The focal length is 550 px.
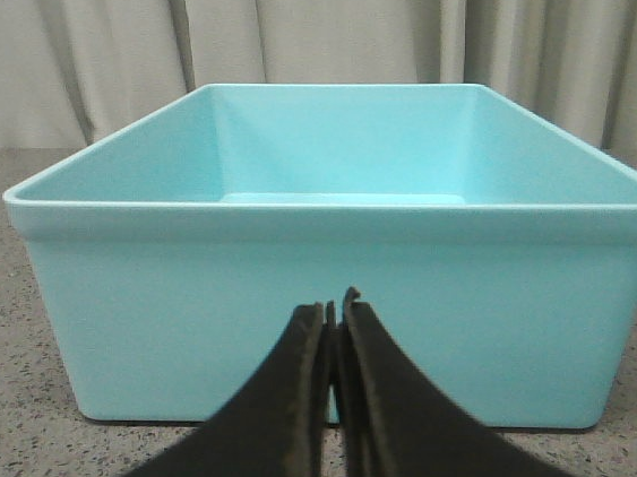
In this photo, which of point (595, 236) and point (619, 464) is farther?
point (619, 464)

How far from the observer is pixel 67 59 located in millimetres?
655

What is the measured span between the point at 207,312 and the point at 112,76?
53.6cm

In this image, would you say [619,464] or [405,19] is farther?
[405,19]

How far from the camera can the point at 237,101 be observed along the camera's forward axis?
47.4 cm

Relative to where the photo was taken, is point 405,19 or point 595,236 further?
point 405,19

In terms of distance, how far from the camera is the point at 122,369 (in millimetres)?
224

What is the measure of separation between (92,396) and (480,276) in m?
0.161

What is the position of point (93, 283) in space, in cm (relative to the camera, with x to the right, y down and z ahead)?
(-8.1, 1.6, 20.5)

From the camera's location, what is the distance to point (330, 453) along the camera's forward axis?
0.230m

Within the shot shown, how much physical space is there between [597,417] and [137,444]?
0.185 m

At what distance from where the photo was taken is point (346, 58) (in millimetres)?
635

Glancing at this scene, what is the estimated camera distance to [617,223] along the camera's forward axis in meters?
0.184

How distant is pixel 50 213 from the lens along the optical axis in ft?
0.627

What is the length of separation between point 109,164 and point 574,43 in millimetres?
572

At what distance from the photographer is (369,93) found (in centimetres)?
46.6

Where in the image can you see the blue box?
[341, 303]

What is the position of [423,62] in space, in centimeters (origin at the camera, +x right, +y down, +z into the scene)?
(12.5, -20.8, 64.6)
